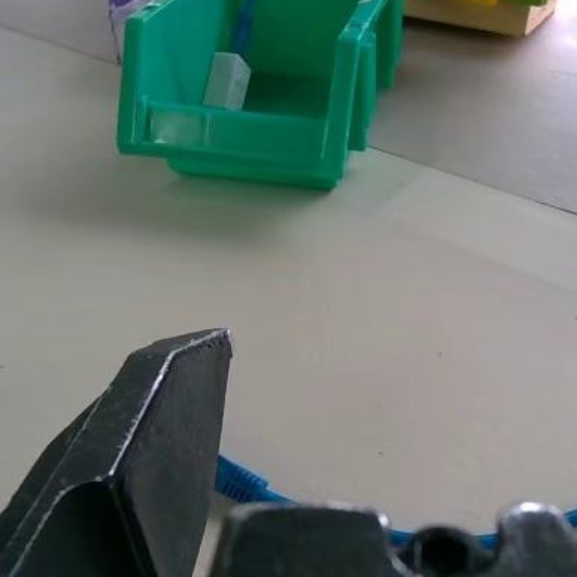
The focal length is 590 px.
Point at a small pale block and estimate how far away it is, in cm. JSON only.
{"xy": [225, 81], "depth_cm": 35.7}
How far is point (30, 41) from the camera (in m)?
0.52
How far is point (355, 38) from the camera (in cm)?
28.7
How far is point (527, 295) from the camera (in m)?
0.27
